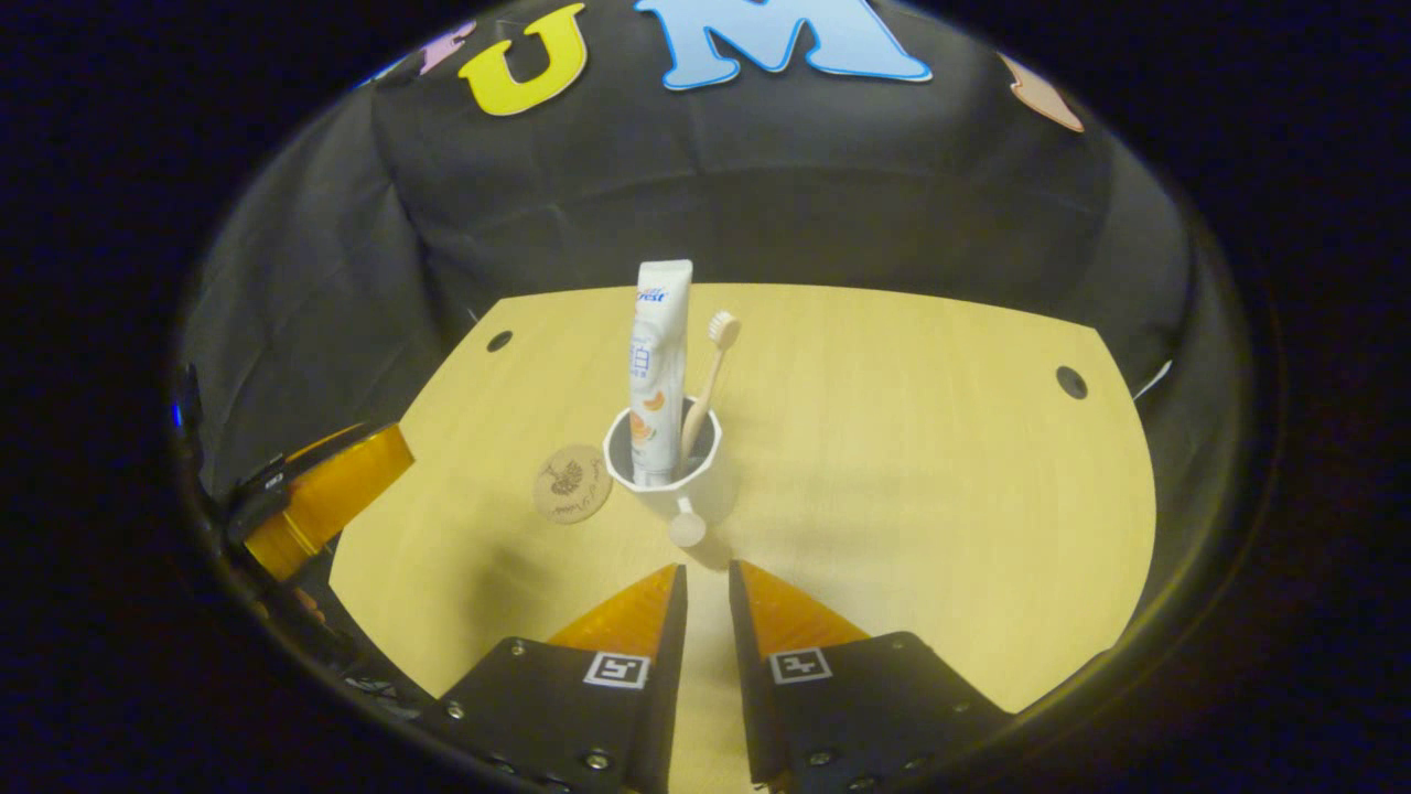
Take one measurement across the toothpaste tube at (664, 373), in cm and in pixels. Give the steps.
Actual size ≈ 2.9 cm
Opposite edges: (629, 373), (685, 373)
Size in the image = 685 - 629 = 56 px
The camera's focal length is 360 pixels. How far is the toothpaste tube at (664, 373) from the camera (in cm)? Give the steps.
Depth = focal length * actual size / size in the image = 360 * 2.9 / 56 = 18.6 cm
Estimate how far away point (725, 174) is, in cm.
35.6
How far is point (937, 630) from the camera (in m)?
0.170
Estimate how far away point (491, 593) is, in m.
0.264
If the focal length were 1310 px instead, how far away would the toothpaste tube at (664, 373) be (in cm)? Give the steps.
Depth = focal length * actual size / size in the image = 1310 * 2.9 / 56 = 67.8 cm
